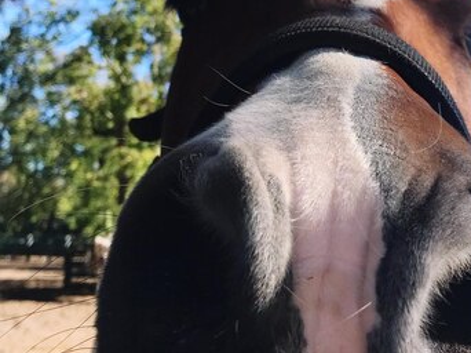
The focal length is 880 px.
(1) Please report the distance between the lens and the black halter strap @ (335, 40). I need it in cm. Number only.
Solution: 55.9
